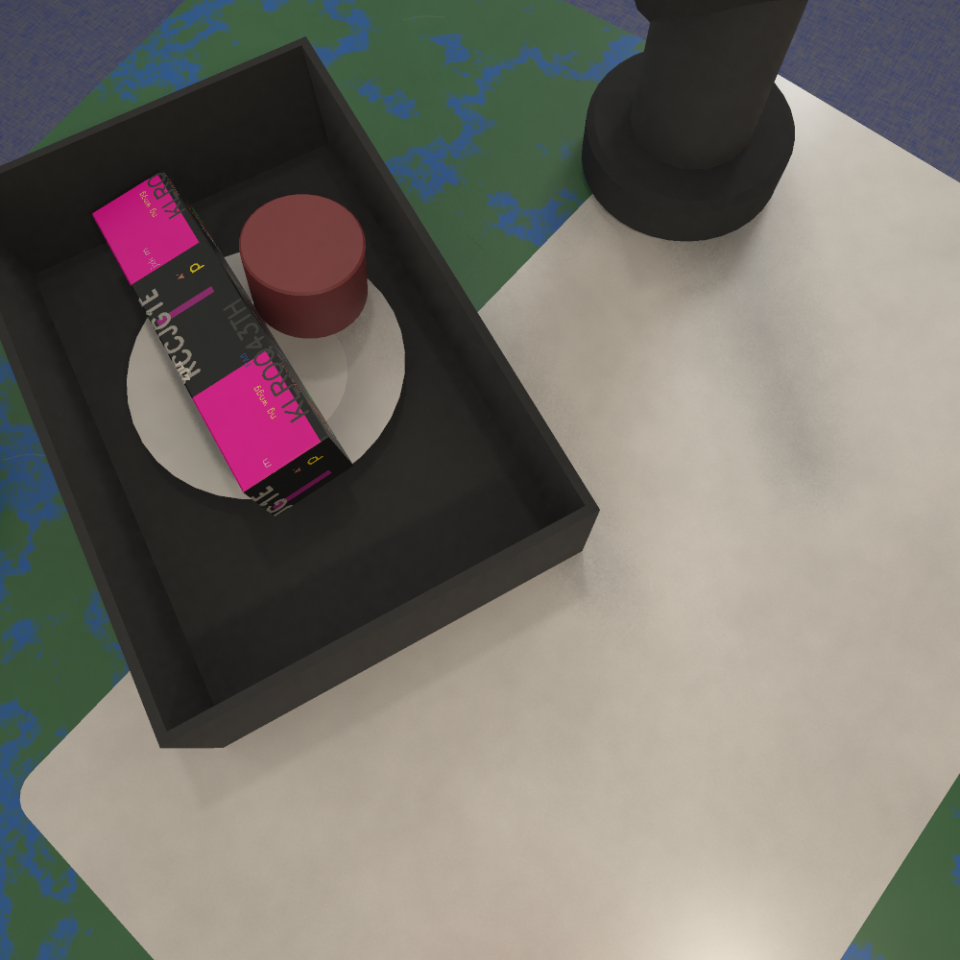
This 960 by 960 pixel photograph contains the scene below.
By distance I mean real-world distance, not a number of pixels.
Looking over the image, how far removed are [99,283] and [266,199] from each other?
0.11m

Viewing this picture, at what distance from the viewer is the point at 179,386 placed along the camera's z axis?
43.0 cm

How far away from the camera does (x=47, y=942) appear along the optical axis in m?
0.36

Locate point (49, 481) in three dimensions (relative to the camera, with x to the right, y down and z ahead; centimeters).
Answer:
(-23.1, 0.1, 42.7)

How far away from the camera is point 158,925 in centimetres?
35.8

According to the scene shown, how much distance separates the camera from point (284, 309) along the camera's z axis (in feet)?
1.29

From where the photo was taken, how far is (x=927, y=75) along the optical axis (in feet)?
4.89

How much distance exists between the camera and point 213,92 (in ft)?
1.38

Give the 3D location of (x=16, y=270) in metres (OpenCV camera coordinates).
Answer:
(-0.254, -0.115, 0.436)

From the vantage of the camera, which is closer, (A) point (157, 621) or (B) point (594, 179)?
(A) point (157, 621)

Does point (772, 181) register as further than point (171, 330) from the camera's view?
Yes

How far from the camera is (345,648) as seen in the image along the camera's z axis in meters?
0.32

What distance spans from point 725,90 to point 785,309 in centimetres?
12.4

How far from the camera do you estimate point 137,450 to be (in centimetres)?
42.8

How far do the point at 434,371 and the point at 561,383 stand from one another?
7.0 centimetres

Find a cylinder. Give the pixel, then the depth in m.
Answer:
[305, 265], 0.386 m

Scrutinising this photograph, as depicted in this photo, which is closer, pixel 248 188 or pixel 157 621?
pixel 157 621

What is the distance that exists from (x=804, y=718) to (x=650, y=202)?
280 millimetres
